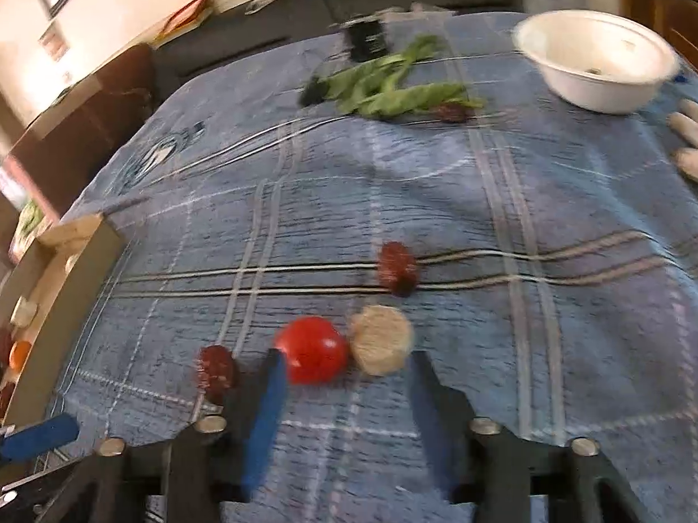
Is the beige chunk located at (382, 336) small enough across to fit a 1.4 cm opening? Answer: no
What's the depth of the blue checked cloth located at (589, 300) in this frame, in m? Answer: I'd say 0.130 m.
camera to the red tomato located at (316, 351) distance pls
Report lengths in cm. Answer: It's about 13.8 cm away.
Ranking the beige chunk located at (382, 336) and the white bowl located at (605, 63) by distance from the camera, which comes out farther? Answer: That would be the white bowl.
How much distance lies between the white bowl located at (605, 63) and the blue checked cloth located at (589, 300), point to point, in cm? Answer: The distance is about 26.4 cm.
